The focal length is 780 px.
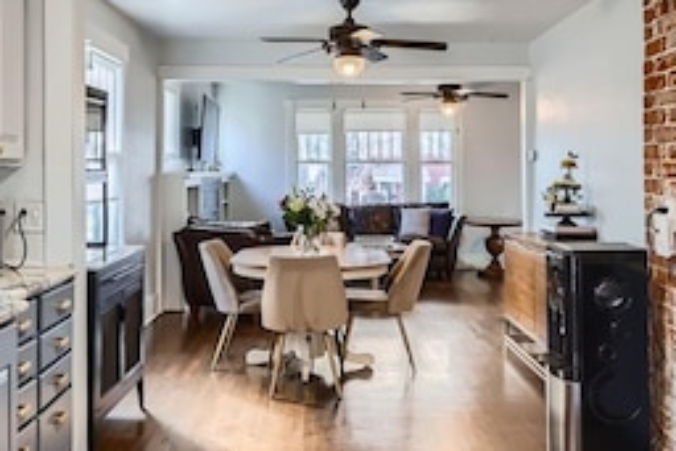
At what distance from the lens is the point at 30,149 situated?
3.17m

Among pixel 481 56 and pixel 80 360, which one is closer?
pixel 80 360

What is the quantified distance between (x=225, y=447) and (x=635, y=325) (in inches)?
75.1

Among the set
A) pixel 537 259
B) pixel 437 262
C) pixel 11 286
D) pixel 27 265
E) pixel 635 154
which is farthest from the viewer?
pixel 437 262

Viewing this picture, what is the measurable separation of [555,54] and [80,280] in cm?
413

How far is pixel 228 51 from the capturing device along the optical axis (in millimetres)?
6633

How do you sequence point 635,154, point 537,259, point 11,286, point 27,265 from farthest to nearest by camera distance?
point 537,259 → point 635,154 → point 27,265 → point 11,286

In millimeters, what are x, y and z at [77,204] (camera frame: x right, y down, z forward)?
(-1097, -95, 3241)

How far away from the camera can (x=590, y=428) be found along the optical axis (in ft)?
10.00

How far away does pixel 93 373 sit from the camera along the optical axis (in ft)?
11.1

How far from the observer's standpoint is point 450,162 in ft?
32.8

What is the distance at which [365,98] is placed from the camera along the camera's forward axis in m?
9.81

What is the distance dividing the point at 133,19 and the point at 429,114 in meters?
5.05

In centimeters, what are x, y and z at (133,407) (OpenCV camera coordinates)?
(-113, 99, 430)

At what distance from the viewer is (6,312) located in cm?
229

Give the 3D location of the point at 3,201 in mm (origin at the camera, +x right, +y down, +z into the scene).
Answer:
(-1386, -104, 3176)

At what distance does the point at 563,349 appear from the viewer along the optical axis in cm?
310

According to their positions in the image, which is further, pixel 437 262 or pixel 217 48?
pixel 437 262

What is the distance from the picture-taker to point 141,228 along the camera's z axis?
622cm

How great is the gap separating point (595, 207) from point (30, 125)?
3433 mm

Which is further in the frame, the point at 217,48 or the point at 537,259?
the point at 217,48

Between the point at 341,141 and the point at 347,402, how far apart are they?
18.9 feet

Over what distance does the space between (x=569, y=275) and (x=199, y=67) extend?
4.41 m
